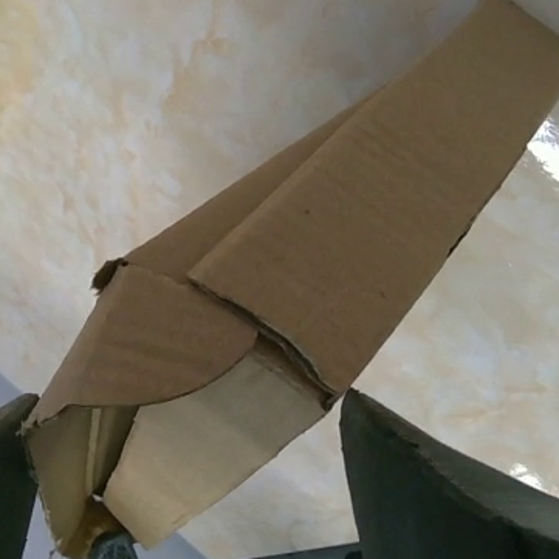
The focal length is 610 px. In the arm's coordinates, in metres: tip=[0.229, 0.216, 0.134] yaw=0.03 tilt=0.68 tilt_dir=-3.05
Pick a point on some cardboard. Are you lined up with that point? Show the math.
Cardboard: pixel (233, 327)
Going straight down, the gripper lands at: (423, 162)
Offset right in the image: about 0.013 m (as if seen from straight overhead; perspective puts the point's pixel left of the landing spot)
Offset up in the image: about 0.050 m (as if seen from straight overhead; perspective puts the point's pixel below the landing spot)
Image right, in the arm's axes = (cos(yaw), sin(yaw)) = (cos(0.03), sin(0.03)) = (1.000, 0.030)
Image up, in the arm's axes = (-sin(yaw), cos(yaw)) = (-0.030, 1.000)
Move = offset right * image right + offset up * image up = 0.013 * (1.000, 0.030) + 0.050 * (-0.030, 1.000) = (0.011, 0.050) m
Goal = tip + move = (0.229, 0.216) + (0.011, 0.050) = (0.240, 0.266) m
Length of the move = sqrt(0.011^2 + 0.050^2) = 0.051 m
Lined up (within 0.02 m)? 0.051 >= 0.02, so no
